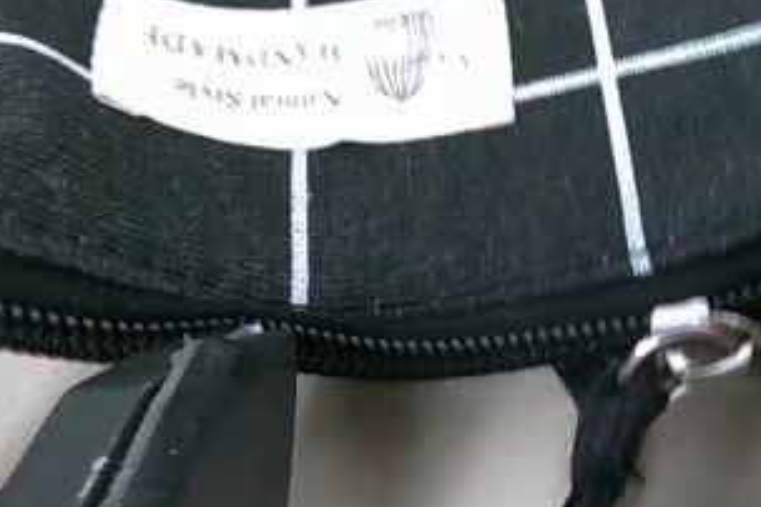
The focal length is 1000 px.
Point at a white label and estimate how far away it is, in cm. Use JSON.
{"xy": [405, 66], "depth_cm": 12.0}
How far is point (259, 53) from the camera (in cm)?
11.8
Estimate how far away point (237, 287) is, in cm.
10.1
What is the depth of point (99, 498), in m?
0.064
